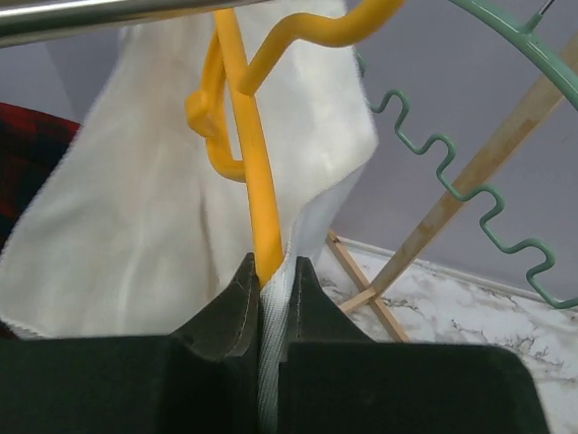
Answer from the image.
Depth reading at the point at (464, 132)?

I'd estimate 48.9cm.

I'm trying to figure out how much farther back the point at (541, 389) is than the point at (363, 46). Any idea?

Something like 19.0cm.

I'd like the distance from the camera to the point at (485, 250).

I'd say 67.0cm.

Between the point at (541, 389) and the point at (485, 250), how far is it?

Roughly 23.6cm in a straight line.

